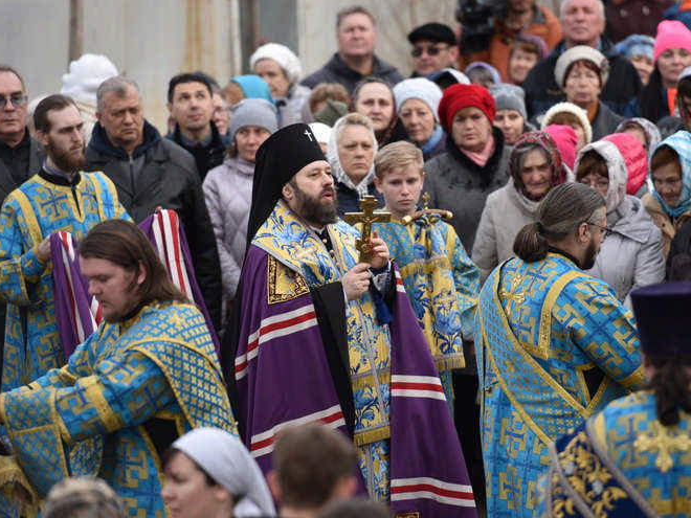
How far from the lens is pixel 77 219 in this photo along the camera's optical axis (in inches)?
562

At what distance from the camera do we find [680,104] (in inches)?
725

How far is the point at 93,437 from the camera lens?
10.4m

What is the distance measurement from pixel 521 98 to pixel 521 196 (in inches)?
131

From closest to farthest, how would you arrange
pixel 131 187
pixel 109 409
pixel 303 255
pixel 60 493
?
pixel 60 493, pixel 109 409, pixel 303 255, pixel 131 187

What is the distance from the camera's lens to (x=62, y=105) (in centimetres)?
1456

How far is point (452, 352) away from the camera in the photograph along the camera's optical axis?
577 inches

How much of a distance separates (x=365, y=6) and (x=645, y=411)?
20.8m

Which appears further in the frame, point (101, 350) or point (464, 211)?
point (464, 211)

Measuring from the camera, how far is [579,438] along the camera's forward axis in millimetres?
8548

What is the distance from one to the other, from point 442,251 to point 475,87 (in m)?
3.00

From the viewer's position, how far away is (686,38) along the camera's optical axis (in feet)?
68.3

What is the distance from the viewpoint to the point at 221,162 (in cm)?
1865

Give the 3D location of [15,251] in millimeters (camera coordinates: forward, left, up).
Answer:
(14126, 1578, 35)

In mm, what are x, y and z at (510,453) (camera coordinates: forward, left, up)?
(11602, -648, -766)

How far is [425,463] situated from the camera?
41.7ft

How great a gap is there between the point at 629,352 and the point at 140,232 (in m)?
1.81

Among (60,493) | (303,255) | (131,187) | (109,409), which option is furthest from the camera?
(131,187)

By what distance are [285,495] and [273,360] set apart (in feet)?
14.4

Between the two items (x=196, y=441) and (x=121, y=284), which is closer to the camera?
(x=196, y=441)

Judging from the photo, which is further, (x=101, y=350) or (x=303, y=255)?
(x=303, y=255)

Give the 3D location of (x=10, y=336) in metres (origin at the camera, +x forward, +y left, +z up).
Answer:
(14.29, 1.62, -0.37)

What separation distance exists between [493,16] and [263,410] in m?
11.7
